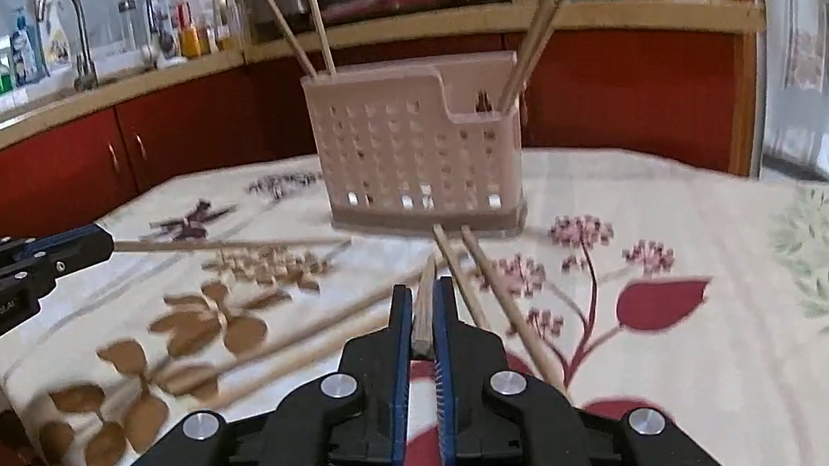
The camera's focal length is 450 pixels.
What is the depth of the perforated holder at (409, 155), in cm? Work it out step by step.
Actual size: about 14.4 cm
Edges: (407, 60), (420, 231)
Size in the image = sqrt((420 - 407)^2 + (231 - 60)^2) = 171 px
Distance from the camera = focal length * actual size / size in the image = 450 * 14.4 / 171 = 37.9 cm
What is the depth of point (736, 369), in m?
0.18
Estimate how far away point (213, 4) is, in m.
1.21
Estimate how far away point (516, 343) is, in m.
0.25
